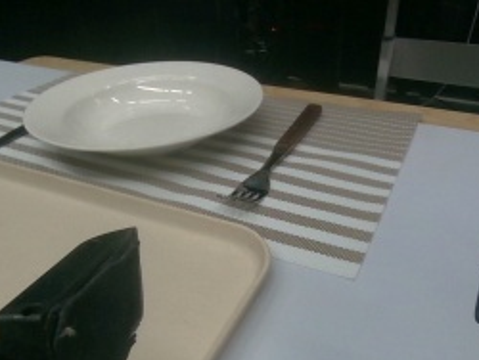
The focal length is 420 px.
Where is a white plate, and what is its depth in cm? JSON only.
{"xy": [140, 110], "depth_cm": 43.2}
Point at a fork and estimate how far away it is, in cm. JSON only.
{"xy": [250, 192], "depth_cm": 31.6}
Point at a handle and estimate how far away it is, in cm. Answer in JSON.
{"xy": [309, 115], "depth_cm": 40.9}
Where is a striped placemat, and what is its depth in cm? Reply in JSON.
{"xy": [317, 215], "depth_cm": 29.3}
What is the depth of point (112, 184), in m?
0.329
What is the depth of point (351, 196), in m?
0.311
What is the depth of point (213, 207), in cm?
30.2
